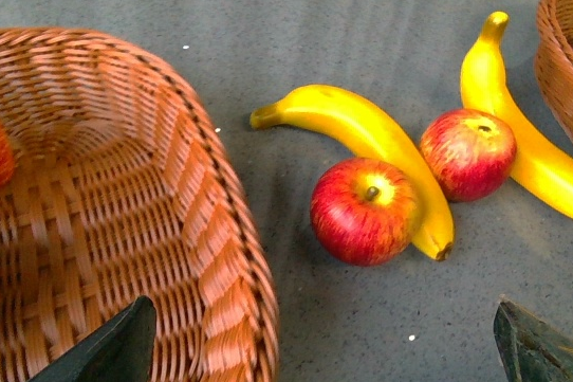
> how much further forward from the fingertips to the apple located at (365, 206)
0.15 metres
> Determine if the end effector, advanced 0.1 metres along its pointing direction, would still be short of the banana located at (543, 169).
yes
> what's the side-to-side gap from the fingers to the apple located at (365, 206)
0.04 metres to the right
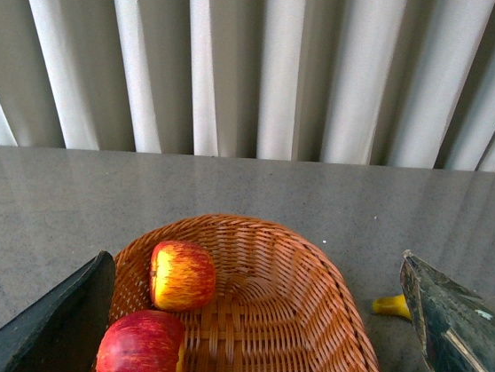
> how much further forward from the fingertips to the apple located at (182, 267)
0.16 metres
> Determine if the end effector, advanced 0.09 metres along its pointing direction, would still be short of the basket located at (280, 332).
yes
> what's the side-to-side gap from the fingers to the apple located at (182, 267)
0.04 metres to the left
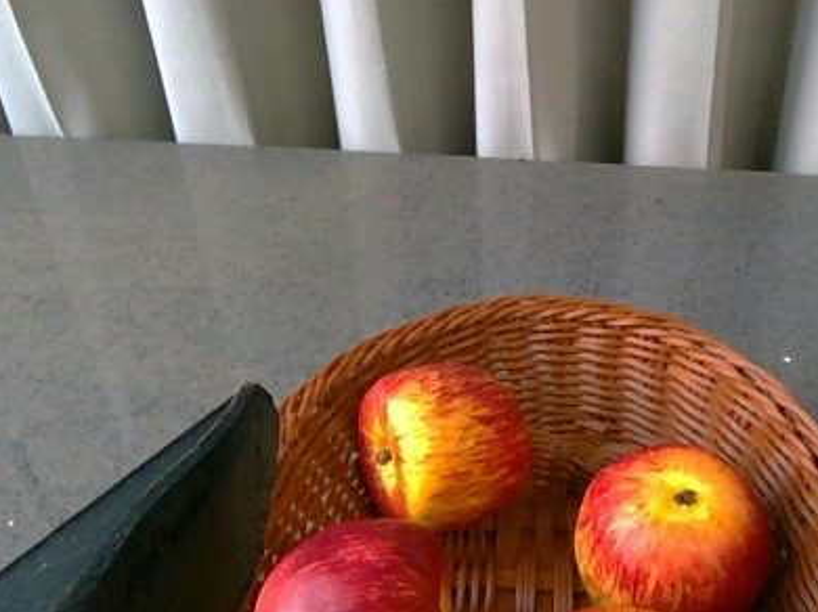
> how much further forward from the fingertips to the wicker basket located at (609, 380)
0.23 metres
> what's the side-to-side gap from the fingers to the wicker basket
0.03 metres to the right
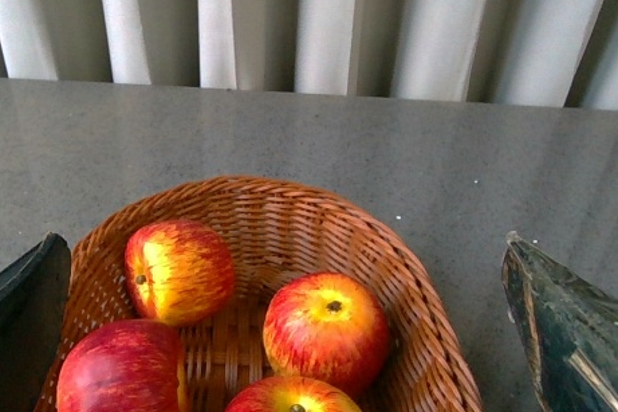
> how much further forward from the fingertips to the apple located at (124, 403)
0.07 metres
> what's the side-to-side gap from the fingers to the apple located at (124, 403)
0.06 metres to the left
